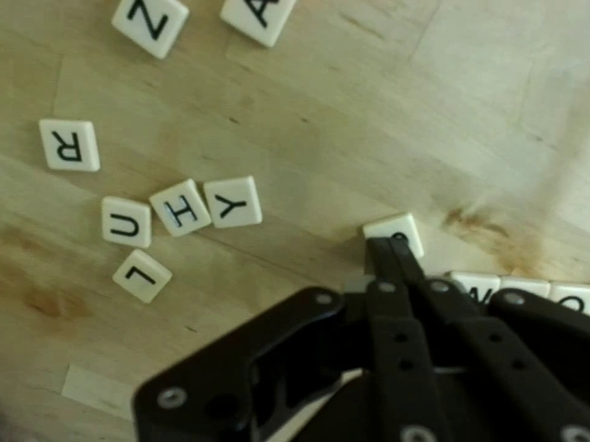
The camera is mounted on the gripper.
What's the distance from my viewpoint to the loose tile located at column 391, row 226, in cm?
Answer:
17.0 centimeters.
distance from camera to the table located at column 305, row 171, in cm?
Answer:
16.5 centimeters.
Distance of the table located at column 305, row 171 relative to the loose tile located at column 391, row 226, in cm?
Answer:
3.9 centimeters.
From the camera, how far is the surface at column 217, row 135, in cm?
Answer:
16.3 centimeters.
What depth would a depth sensor at the camera report for the surface at column 107, row 61, in cm?
Answer:
15.6 centimeters.
From where this photo was taken, how far away is the surface at column 64, row 110, in cm?
Answer:
16.5 centimeters.
